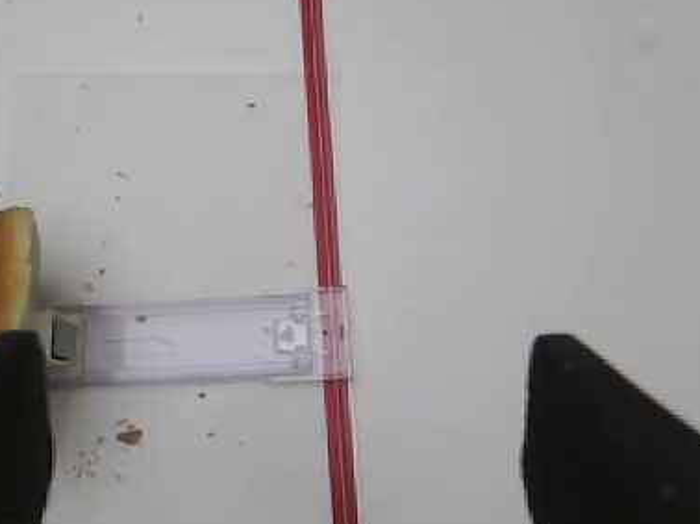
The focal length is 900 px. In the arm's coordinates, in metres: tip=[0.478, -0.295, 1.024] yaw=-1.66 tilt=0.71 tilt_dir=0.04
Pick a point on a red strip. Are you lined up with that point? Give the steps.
Red strip: pixel (339, 413)
Spot straight below the gripper: (352, 442)
Error right in the image ≈ -0.005 m
Error up in the image ≈ 0.012 m
Image right, in the arm's axes = (cos(yaw), sin(yaw)) = (cos(-1.66), sin(-1.66)) = (-0.089, -0.996)
Image up, in the arm's axes = (-sin(yaw), cos(yaw)) = (0.996, -0.089)
Move = error right · image right + error up · image up = -0.005 · (-0.089, -0.996) + 0.012 · (0.996, -0.089) = (0.012, 0.004) m
Target = tip + move = (0.478, -0.295) + (0.012, 0.004) = (0.490, -0.291) m
Distance to move = √(0.012² + 0.004²) = 0.013 m
Lined up (within 0.02 m)? 0.013 < 0.02, so yes
